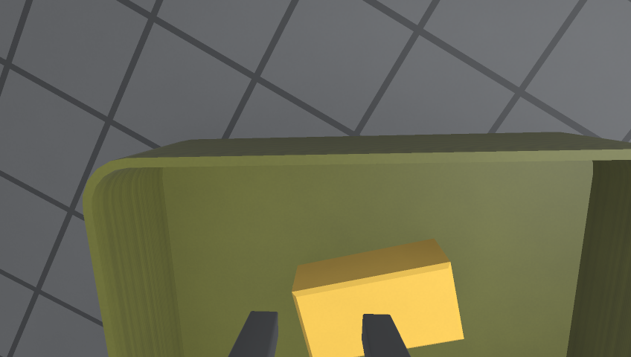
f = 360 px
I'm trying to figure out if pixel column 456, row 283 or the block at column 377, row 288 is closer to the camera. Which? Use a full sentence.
Of pixel column 456, row 283 and the block at column 377, row 288, the one in front from the camera's view is the block at column 377, row 288.
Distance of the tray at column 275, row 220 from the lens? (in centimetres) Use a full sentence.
The camera is separated from the tray at column 275, row 220 by 14.1cm.
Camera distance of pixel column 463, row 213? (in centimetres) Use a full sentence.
From the viewpoint of this photo, pixel column 463, row 213 is 13.7cm away.
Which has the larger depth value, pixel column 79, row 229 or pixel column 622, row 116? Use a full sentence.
Out of pixel column 79, row 229 and pixel column 622, row 116, the one further from the camera is pixel column 79, row 229.
